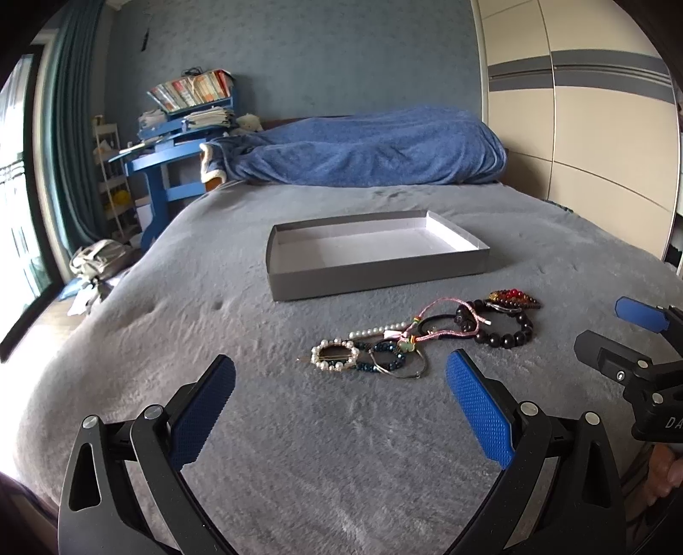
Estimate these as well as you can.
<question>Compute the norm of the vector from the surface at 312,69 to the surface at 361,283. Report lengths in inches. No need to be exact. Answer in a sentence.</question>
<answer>distance from the surface at 312,69 to the surface at 361,283 is roughly 74 in</answer>
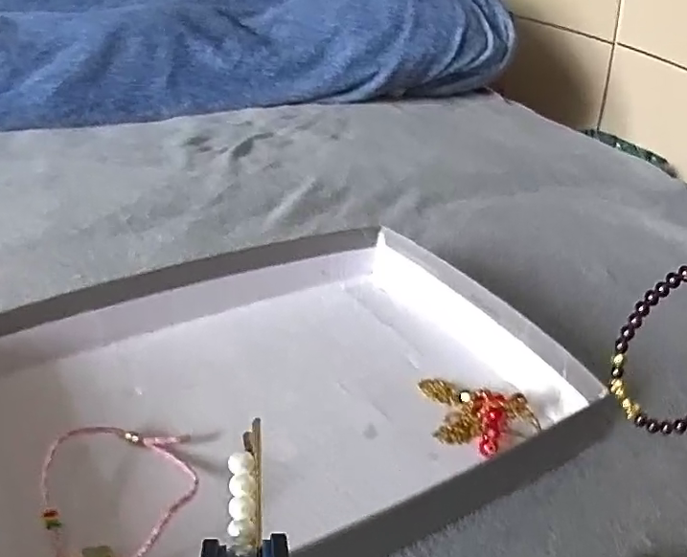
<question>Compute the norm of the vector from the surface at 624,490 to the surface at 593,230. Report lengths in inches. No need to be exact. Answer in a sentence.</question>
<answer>distance from the surface at 624,490 to the surface at 593,230 is roughly 15 in</answer>
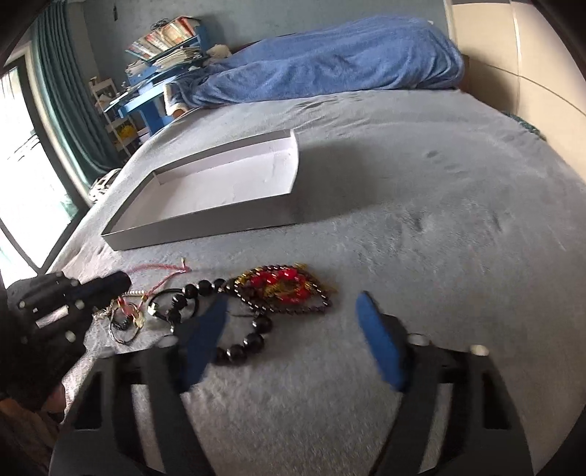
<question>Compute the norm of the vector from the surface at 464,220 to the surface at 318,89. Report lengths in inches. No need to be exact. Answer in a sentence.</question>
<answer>distance from the surface at 464,220 to the surface at 318,89 is roughly 33 in</answer>
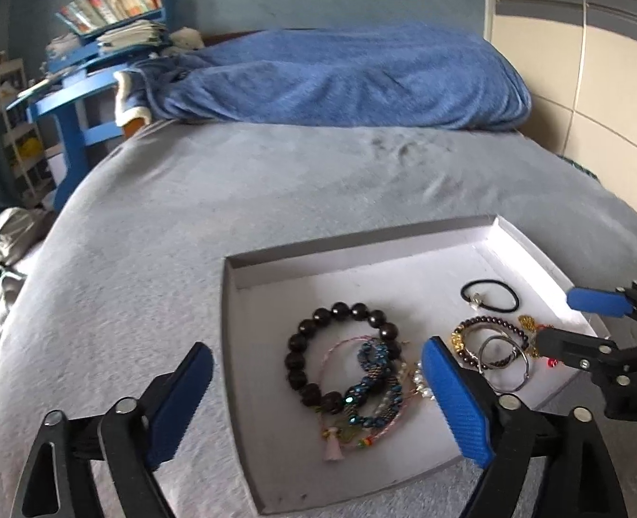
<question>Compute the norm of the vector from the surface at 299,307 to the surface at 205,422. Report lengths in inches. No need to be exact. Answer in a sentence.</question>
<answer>distance from the surface at 299,307 to the surface at 205,422 is roughly 5 in</answer>
